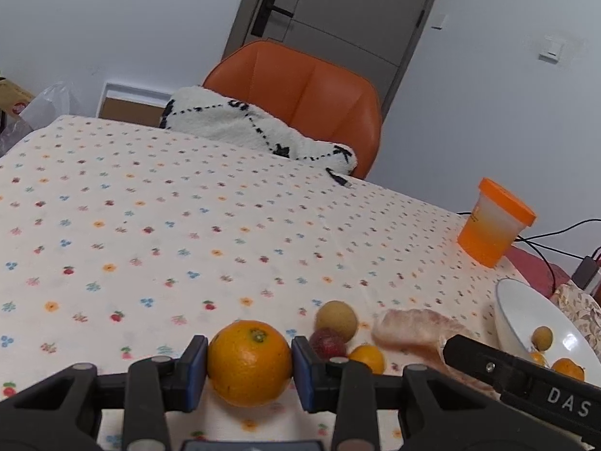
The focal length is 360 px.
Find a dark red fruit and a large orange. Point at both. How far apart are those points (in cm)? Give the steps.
Dark red fruit: at (326, 341), depth ~ 18.7 cm
Large orange: at (248, 355), depth ~ 13.2 cm
Offset across the image ~ 4.2 cm
Depth offset = 18.7 - 13.2 = 5.5 cm
Straight-line distance = sqrt(offset across the image**2 + depth offset**2) = sqrt(4.2**2 + 5.5**2) = 6.9 cm
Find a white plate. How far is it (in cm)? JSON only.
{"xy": [523, 310], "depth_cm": 31.7}
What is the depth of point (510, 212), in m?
0.382
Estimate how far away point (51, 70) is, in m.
1.259
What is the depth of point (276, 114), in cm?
87.7
